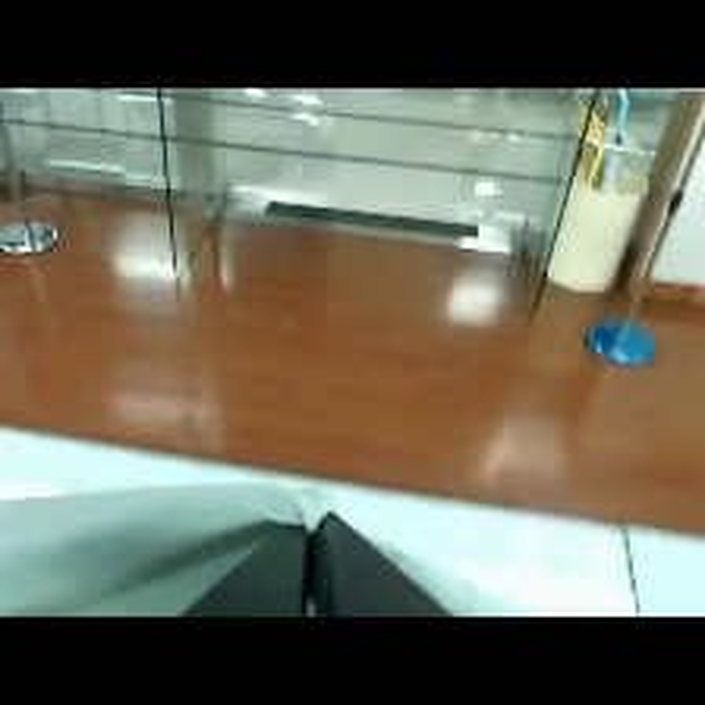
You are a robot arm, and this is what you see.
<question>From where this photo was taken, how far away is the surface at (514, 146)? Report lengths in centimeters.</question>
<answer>98.7 cm</answer>
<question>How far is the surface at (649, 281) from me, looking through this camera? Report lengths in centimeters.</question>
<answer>100.4 cm</answer>
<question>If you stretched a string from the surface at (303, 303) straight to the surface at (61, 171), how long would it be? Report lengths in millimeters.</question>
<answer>482 mm</answer>
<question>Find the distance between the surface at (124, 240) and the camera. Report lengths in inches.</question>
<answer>44.0 in</answer>
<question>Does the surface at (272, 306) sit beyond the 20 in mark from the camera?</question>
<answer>yes</answer>
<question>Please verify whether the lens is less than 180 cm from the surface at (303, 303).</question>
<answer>yes</answer>
